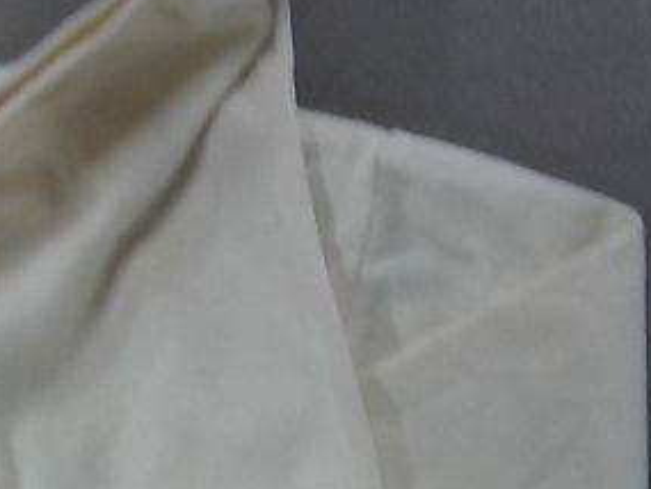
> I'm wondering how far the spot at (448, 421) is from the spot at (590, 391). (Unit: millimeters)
29 mm.
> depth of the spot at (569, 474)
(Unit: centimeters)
20.1 cm.
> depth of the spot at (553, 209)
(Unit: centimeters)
21.3 cm.
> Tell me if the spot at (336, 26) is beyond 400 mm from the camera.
No.
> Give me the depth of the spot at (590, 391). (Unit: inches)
8.0 in.
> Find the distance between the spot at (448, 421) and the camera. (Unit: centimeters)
21.3 cm.
